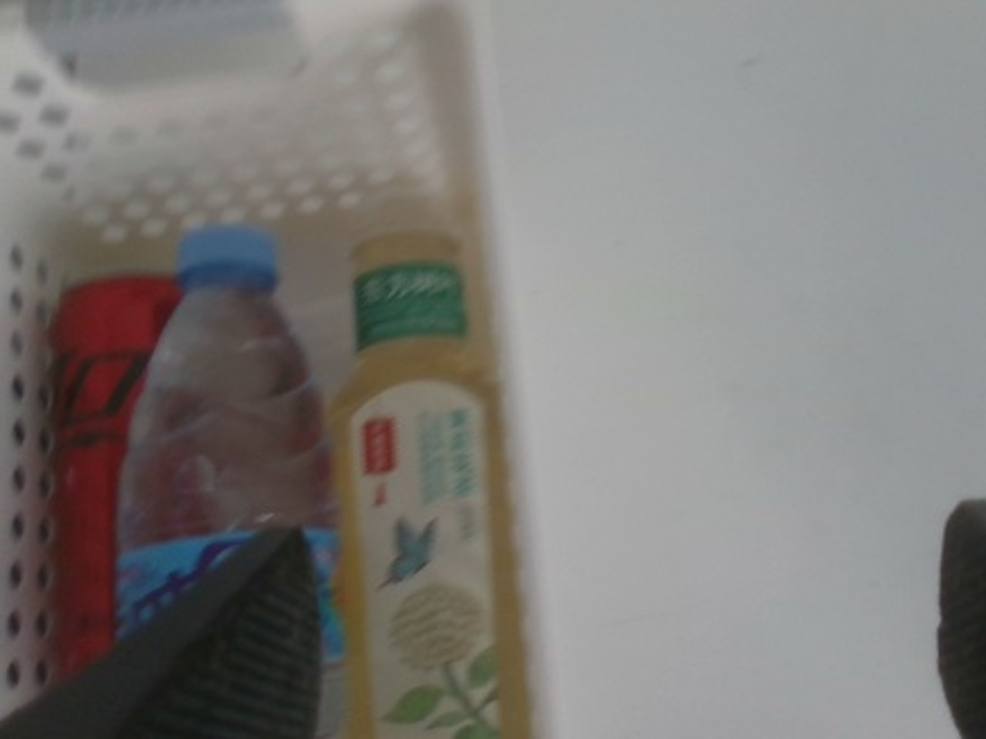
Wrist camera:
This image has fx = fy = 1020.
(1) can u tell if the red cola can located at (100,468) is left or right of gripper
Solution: left
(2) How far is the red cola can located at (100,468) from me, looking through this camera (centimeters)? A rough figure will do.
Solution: 34 cm
